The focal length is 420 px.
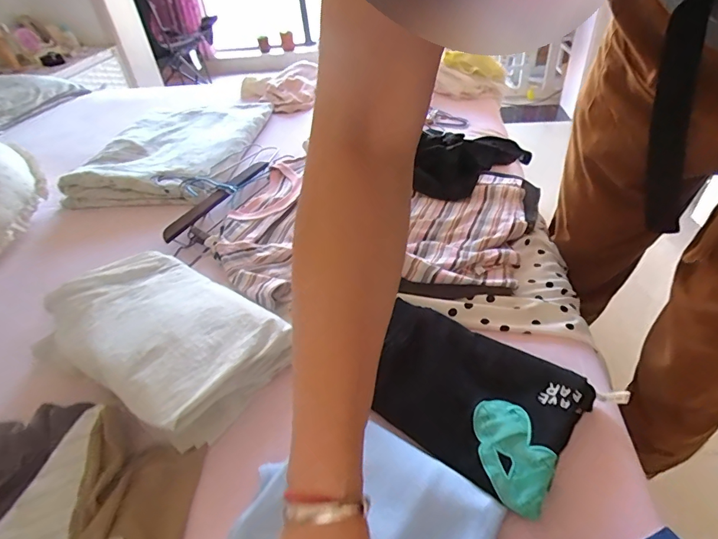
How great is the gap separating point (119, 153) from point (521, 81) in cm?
227.3

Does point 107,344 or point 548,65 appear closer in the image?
point 107,344

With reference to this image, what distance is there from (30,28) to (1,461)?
1986 mm

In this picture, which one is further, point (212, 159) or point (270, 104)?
point (270, 104)

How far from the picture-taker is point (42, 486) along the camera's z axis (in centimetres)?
40.7

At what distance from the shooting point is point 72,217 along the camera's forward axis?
880 millimetres

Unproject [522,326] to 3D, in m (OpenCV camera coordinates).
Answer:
(0.212, 0.074, 0.546)

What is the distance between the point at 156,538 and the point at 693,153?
64.4 centimetres

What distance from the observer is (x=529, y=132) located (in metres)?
1.94

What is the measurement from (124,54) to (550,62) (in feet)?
7.55

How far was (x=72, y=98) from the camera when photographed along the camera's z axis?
144.3cm

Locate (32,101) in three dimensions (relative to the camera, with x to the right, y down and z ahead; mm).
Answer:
(-1058, -542, 1364)

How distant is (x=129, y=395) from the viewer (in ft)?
1.44

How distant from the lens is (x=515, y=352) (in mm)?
497

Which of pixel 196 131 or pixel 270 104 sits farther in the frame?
pixel 270 104

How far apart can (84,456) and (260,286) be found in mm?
284

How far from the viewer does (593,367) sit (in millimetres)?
505

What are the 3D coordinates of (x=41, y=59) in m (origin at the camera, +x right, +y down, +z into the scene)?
(-1.349, -0.891, 1.789)

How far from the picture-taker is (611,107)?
0.50 meters

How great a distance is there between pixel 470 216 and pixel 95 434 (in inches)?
23.47

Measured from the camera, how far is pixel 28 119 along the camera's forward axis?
1.34 meters

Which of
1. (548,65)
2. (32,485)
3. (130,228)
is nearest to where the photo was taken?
(32,485)

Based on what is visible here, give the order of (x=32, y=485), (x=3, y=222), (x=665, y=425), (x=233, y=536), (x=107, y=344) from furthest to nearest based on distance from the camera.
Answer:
(x=3, y=222) > (x=665, y=425) > (x=107, y=344) > (x=32, y=485) > (x=233, y=536)
